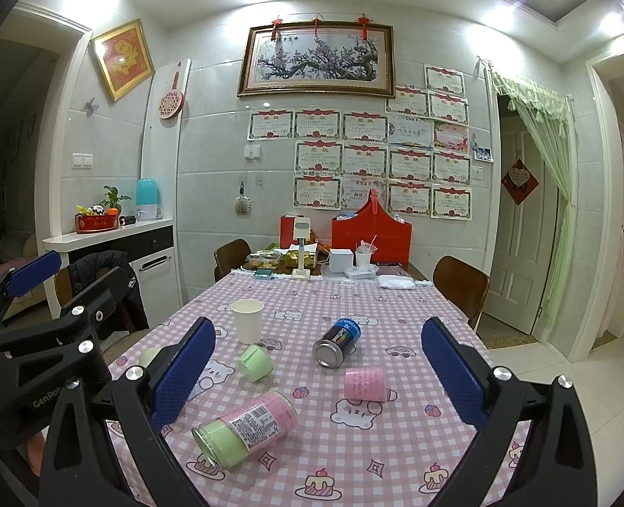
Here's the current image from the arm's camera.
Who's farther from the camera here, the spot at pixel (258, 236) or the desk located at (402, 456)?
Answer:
the spot at pixel (258, 236)
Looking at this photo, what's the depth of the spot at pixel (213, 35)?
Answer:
51 inches
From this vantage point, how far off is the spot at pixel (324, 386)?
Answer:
17 inches
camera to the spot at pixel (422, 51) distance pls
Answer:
47 inches
